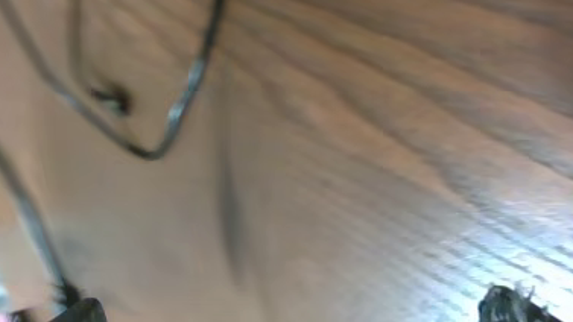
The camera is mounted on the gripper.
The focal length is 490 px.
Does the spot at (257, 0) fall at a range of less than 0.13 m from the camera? no
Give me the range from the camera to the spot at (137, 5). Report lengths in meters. Close to 0.304 m.
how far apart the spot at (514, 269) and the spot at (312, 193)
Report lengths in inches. Close to 3.2 in.
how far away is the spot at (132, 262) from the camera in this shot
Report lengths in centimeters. Maybe 34.4 cm.
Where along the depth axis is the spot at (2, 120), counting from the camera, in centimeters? 63.7 cm.
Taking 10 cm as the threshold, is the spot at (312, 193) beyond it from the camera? yes
